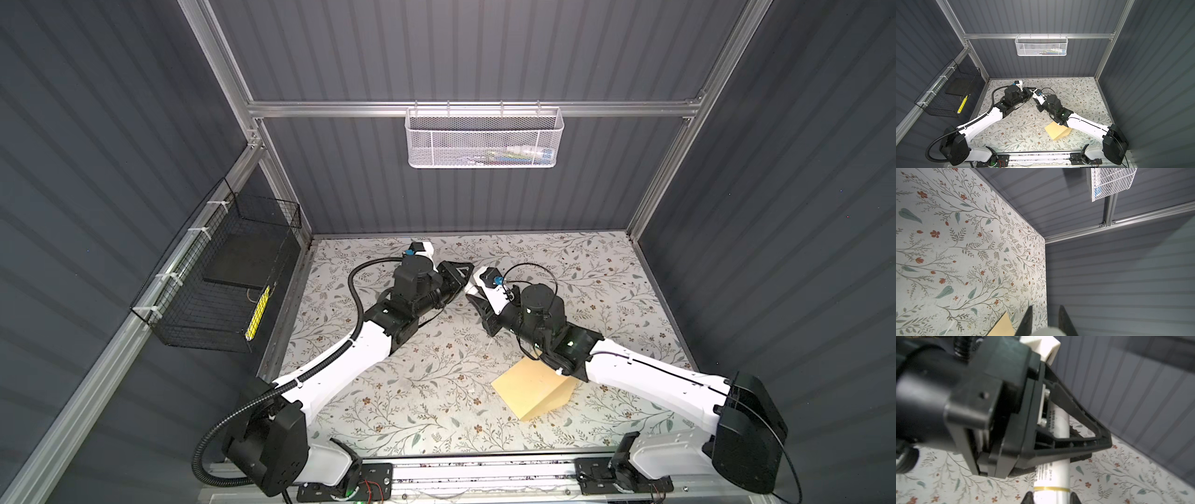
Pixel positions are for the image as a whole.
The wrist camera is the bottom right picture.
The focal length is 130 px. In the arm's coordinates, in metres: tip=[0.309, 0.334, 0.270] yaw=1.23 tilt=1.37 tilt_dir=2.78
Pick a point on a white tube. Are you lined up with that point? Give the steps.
White tube: pixel (1053, 478)
Spot straight below the gripper: (1050, 499)
Offset right in the image ≈ 0.000 m
Offset up in the image ≈ 0.003 m
Image right, in the arm's axes = (cos(yaw), sin(yaw)) = (cos(1.23), sin(1.23)) = (0.334, 0.942)
Image up, in the arm's axes = (-sin(yaw), cos(yaw)) = (-0.942, 0.334)
Move = offset right × image right + offset up × image up = 0.000 × (0.334, 0.942) + 0.003 × (-0.942, 0.334) = (-0.003, 0.001) m
Goal = tip + move = (0.309, 0.334) + (-0.003, 0.001) = (0.306, 0.335) m
Length of the move = √((-0.003)² + 0.001²) = 0.003 m
Lined up (within 0.02 m)? 0.003 < 0.02, so yes
